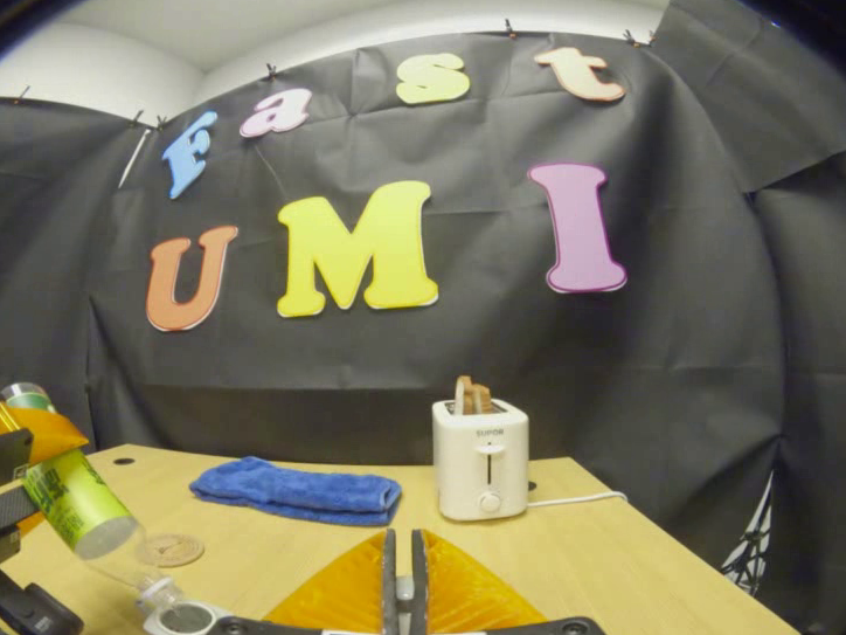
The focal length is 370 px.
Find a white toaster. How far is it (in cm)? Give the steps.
Pixel: (477, 440)
Opposite edges: (433, 460), (527, 458)
Size in the image = sqrt((527 - 433)^2 + (460 - 458)^2) = 94 px
Actual size ≈ 12.7 cm
Depth = focal length * actual size / size in the image = 370 * 12.7 / 94 = 50.0 cm
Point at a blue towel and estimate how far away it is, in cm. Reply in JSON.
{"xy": [331, 498], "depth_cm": 51.0}
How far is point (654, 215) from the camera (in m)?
0.585
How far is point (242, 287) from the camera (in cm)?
81.9
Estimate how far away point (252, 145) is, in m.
0.869
